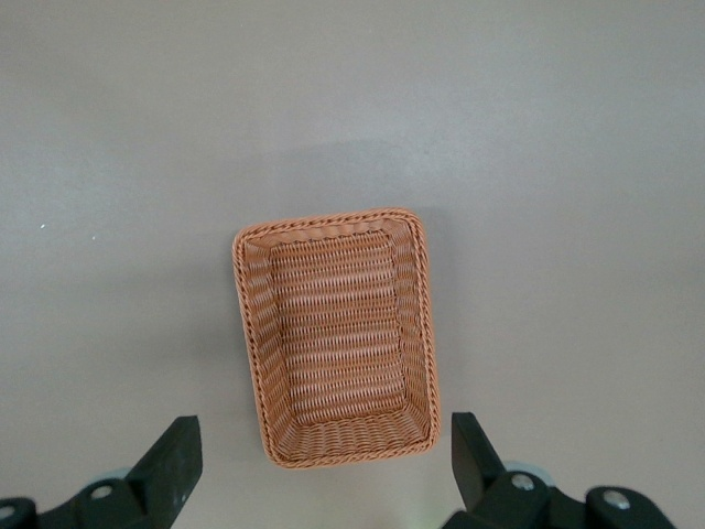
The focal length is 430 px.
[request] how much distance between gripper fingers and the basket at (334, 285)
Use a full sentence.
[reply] Right now, the basket is 0.439m from the gripper tips.
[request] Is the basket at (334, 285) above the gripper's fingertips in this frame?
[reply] Yes.
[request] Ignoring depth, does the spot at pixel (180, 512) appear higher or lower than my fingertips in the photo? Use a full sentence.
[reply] The spot at pixel (180, 512) is lower in the photo.
